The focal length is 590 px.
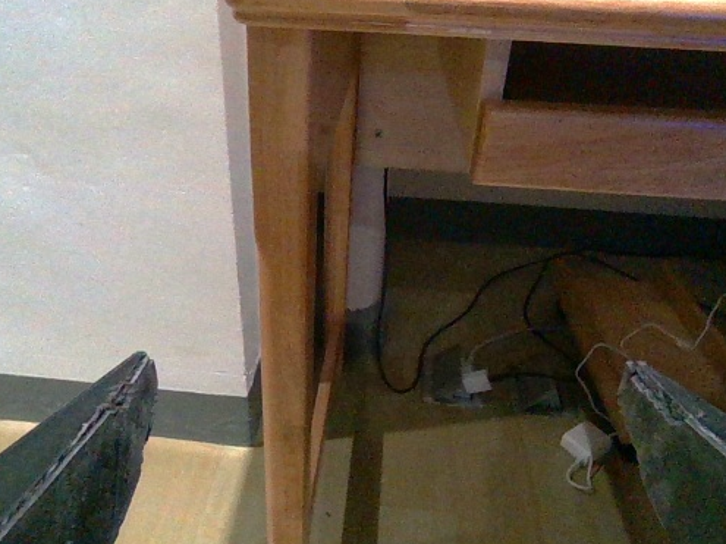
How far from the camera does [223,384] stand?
0.913m

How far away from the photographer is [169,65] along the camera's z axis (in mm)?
639

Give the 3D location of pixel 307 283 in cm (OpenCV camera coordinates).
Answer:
(-4.0, 0.8, 42.0)

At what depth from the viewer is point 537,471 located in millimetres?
996

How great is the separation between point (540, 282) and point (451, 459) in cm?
63.4

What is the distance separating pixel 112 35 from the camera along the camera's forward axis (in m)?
0.623

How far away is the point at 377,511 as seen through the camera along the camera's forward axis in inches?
35.82

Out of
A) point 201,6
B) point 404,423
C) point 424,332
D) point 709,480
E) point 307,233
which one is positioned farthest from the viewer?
point 424,332

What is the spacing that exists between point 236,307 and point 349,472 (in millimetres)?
349

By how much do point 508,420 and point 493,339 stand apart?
0.752 ft

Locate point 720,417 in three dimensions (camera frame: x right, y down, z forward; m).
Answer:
(0.051, 0.021, 0.087)

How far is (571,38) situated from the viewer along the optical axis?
0.288m

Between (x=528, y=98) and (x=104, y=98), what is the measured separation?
1.724 feet

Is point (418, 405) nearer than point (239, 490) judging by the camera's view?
No

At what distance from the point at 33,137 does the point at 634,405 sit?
77.3cm

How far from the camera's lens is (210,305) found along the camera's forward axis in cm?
82.8

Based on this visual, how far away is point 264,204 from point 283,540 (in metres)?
0.377

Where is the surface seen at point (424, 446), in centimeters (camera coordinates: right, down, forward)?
(10.6, 30.1, 102.5)

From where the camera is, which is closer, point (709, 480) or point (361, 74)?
point (709, 480)

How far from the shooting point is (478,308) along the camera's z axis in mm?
1381

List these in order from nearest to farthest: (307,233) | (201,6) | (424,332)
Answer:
(307,233) < (201,6) < (424,332)

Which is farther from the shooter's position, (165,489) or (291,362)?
(165,489)

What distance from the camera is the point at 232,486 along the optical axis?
920 mm
